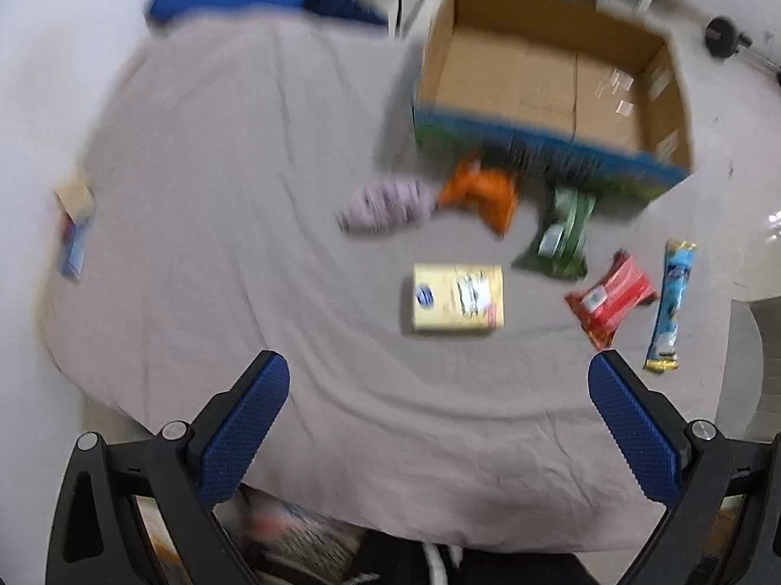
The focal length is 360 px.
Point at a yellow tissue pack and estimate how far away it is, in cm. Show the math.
Position in the image: (457, 296)
Edges: (412, 298), (503, 298)
Size in the image = 503 - 412 = 91 px
True size ~ 8.5 cm
Distance = focal length * true size / size in the image = 360 * 8.5 / 91 = 33.6 cm
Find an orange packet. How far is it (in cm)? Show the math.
Position in the image: (483, 193)
Edges: (451, 177), (516, 211)
Size in the image = sqrt((516 - 451)**2 + (211 - 177)**2) = 73 px
True size ~ 7.4 cm
Distance = focal length * true size / size in the image = 360 * 7.4 / 73 = 36.5 cm
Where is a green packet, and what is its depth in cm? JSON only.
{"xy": [560, 233], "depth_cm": 36.5}
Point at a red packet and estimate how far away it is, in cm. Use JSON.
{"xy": [610, 296], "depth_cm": 35.1}
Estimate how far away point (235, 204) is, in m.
0.36
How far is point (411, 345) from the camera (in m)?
0.33
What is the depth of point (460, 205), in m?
0.37
